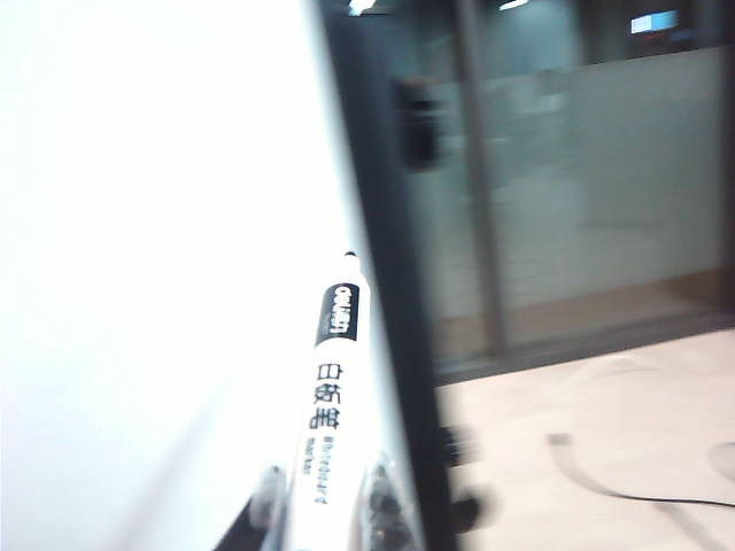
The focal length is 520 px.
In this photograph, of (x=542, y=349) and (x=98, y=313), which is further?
(x=542, y=349)

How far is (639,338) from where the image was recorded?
2.419m

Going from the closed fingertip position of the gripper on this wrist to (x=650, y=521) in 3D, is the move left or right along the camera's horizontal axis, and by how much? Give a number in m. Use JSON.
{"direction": "right", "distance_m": 0.770}

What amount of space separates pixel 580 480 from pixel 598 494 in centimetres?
7.3

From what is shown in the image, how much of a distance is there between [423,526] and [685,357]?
7.742ft

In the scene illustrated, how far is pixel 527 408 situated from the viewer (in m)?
2.049

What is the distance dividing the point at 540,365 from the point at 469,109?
1.166 metres

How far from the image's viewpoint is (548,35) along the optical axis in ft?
6.472

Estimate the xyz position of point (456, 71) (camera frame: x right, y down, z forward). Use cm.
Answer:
(31.1, -76.3, 197.8)

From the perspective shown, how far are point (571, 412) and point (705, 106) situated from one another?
1.360 m

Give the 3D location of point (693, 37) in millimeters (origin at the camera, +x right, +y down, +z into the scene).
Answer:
(1243, -922, 2035)

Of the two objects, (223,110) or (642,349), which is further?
(642,349)

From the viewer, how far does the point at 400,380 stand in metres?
0.303

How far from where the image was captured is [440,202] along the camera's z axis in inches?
83.99

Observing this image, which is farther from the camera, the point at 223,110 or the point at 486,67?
the point at 486,67

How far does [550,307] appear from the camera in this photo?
2360mm

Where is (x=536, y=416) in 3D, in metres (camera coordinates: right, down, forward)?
(0.619, 0.541, 1.990)

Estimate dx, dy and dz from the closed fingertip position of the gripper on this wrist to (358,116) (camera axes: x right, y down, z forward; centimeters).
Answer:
(0.1, -11.5, 16.3)

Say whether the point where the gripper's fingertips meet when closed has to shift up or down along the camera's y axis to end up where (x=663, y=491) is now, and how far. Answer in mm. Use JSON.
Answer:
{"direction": "down", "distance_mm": 604}

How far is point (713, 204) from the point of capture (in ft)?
7.451

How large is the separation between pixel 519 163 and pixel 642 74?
58.0cm

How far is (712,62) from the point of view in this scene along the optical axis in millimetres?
2083

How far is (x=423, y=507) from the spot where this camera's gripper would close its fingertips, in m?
0.258

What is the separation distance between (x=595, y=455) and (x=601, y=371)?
60.5 cm

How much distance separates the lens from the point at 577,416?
1.963 m
